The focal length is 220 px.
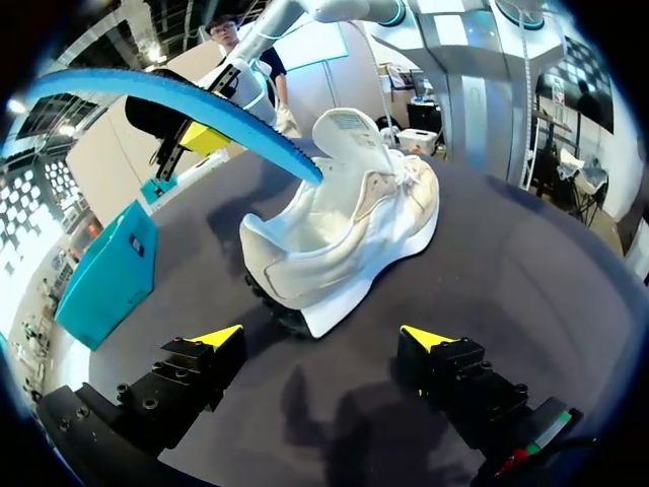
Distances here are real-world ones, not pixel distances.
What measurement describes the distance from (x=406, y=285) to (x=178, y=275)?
1.263 feet

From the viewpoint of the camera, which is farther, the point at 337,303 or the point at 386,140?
the point at 386,140

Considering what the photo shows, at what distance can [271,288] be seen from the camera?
0.528ft

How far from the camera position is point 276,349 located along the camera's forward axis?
0.201 meters

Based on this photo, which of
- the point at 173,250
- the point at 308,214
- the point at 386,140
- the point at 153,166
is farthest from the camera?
the point at 386,140

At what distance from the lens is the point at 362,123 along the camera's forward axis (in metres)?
0.149

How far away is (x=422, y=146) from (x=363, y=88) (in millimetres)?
1154

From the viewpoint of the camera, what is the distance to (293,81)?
170.7cm

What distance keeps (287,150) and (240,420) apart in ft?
0.750

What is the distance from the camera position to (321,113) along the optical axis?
2104 millimetres

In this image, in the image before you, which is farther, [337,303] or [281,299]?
[337,303]

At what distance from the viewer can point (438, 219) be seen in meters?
0.270

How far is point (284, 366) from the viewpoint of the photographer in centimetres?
18.5

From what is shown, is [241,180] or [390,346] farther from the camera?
[241,180]

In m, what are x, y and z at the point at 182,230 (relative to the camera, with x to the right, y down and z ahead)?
(-0.373, -0.047, 0.481)

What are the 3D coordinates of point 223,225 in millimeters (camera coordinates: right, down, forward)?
(-211, -48, 421)

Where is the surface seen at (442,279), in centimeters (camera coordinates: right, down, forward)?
(13.0, 3.4, 20.5)

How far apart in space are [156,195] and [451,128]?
5.944 ft

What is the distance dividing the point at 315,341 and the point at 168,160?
237 mm

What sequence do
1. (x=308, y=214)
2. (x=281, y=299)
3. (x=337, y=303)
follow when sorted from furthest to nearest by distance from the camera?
(x=308, y=214), (x=337, y=303), (x=281, y=299)

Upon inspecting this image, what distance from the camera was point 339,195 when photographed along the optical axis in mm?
233

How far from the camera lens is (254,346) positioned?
0.208 meters

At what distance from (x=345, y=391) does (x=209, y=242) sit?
36.6cm
